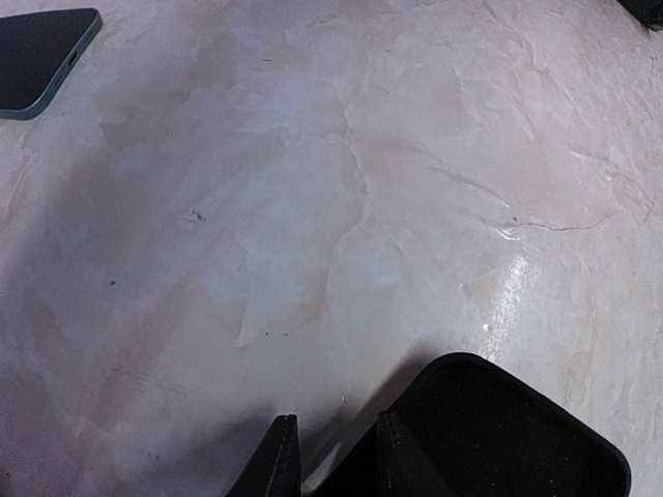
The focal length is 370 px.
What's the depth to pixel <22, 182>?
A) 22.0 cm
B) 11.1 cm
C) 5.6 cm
B

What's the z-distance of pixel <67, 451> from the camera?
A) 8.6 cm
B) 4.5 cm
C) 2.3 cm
A

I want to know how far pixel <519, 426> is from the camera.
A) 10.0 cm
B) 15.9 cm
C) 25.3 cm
A

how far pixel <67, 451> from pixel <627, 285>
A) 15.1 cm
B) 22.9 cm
B

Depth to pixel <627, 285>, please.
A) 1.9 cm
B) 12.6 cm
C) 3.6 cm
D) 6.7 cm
B

